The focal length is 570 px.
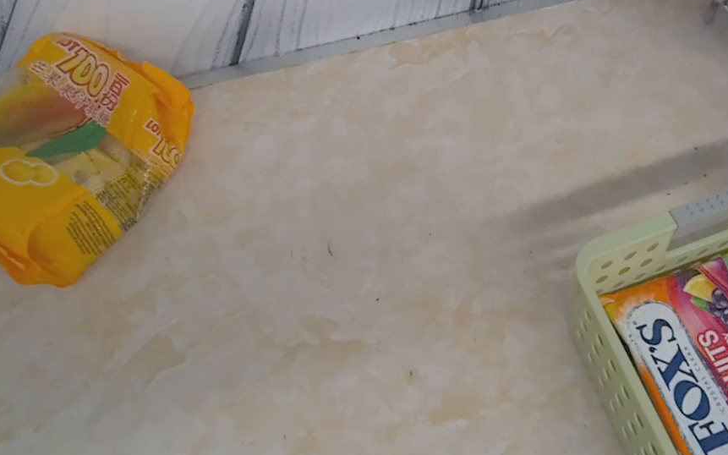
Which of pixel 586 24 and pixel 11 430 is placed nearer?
pixel 11 430

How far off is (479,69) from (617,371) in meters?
0.277

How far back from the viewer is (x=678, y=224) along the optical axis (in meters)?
0.295

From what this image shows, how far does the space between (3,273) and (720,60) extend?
23.06 inches

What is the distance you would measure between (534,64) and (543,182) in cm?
11.2

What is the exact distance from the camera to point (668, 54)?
460mm

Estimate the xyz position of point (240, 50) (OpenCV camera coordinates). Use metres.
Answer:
(-0.107, -0.149, 0.531)

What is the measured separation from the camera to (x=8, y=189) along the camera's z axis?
40.4cm

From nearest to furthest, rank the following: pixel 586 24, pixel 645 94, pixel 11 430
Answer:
pixel 11 430 → pixel 645 94 → pixel 586 24

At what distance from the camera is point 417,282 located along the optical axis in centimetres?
39.5

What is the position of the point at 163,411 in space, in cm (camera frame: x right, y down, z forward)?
(-12.6, 11.2, 37.8)

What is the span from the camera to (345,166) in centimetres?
45.0

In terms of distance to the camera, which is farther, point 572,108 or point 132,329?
point 572,108

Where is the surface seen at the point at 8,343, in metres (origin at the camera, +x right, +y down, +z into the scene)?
(-0.241, 0.076, 0.418)

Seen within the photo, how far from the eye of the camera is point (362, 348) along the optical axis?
37.8 centimetres

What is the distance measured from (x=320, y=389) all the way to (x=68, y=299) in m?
0.197

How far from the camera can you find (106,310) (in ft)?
1.376

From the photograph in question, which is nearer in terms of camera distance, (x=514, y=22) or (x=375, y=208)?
(x=375, y=208)

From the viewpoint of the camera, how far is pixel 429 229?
413 millimetres

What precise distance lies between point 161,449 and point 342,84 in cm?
29.3

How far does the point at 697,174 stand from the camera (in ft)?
1.323

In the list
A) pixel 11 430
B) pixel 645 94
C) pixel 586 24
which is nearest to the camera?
pixel 11 430

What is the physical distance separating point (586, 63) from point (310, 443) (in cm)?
35.7
